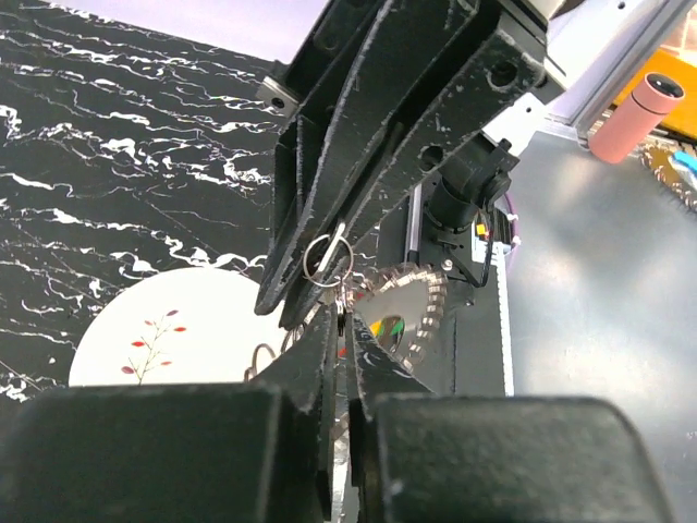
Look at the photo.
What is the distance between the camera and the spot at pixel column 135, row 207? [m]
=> roughly 0.497 m
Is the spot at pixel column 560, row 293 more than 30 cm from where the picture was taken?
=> yes
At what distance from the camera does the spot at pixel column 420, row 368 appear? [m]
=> roughly 0.458 m
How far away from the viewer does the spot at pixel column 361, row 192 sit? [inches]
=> roughly 5.7 in
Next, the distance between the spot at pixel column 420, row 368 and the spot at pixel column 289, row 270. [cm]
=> roughly 34.2 cm
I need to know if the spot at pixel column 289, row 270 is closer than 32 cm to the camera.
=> yes
